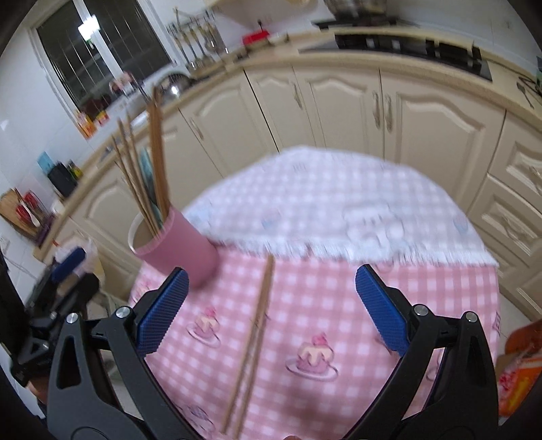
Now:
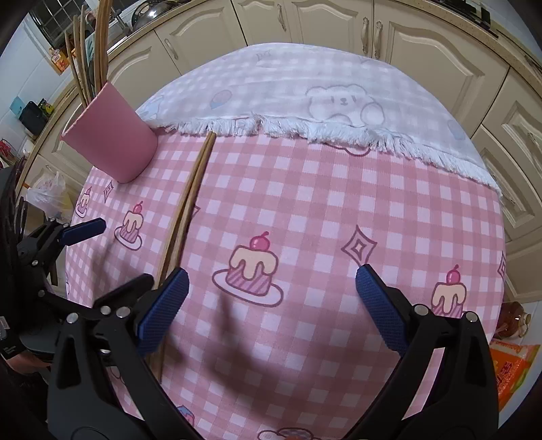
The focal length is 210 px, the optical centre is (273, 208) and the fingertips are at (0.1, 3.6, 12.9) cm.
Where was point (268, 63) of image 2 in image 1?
[305, 178]
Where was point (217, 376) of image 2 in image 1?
[289, 428]
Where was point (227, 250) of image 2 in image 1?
[295, 347]
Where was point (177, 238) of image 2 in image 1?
[255, 340]
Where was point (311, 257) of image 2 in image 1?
[355, 346]
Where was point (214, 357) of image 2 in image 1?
[288, 416]
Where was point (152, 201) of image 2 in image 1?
[225, 309]
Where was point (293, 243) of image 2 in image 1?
[343, 339]
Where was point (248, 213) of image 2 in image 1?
[309, 321]
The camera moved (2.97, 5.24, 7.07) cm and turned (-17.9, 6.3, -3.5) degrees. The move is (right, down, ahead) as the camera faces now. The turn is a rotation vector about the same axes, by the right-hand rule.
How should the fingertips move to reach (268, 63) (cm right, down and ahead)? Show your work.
Match in image 1: (305, 178)
Lens distortion: too large to triangulate
Depth ≈ 23.9 cm
Right of the camera ≈ -0.6 cm
Down from the camera ≈ -20.1 cm
From the fingertips = (right, down, depth) - fingertips = (-0.6, -20.1, 23.9) - (0.1, 3.6, 12.9) = (-0.7, -23.7, 11.0) cm
If I closed now, would that point be between the fingertips? no
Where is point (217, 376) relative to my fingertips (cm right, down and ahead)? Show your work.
Match in image 1: (289, 428)
Lens distortion: too large to triangulate
Depth ≈ 11.7 cm
Right of the camera ≈ -4.2 cm
Down from the camera ≈ 12.9 cm
From the fingertips = (right, down, depth) - fingertips = (-4.2, 12.9, 11.7) - (0.1, 3.6, 12.9) = (-4.3, 9.3, -1.2) cm
If I closed now, would that point be between the fingertips? no
